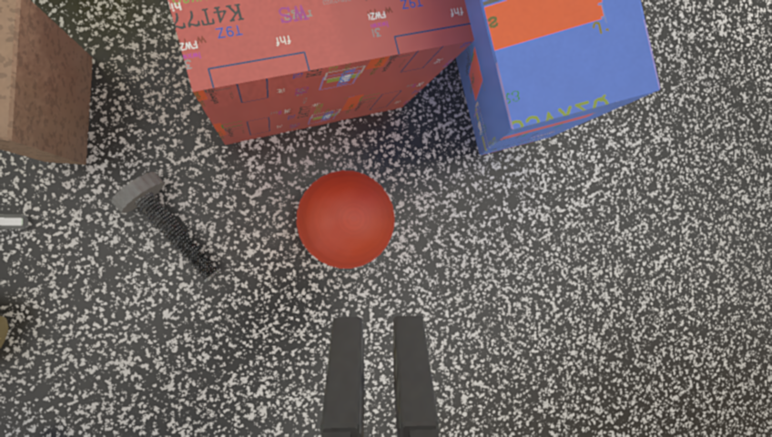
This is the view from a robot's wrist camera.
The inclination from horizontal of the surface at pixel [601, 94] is 22°.
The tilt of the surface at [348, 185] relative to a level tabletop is 41°.
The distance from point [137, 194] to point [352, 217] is 8.1 cm.
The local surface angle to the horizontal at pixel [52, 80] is 90°.
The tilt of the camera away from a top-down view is 14°.
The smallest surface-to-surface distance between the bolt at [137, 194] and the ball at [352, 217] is 3.5 cm.
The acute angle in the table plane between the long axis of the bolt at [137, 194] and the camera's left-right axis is 50°.
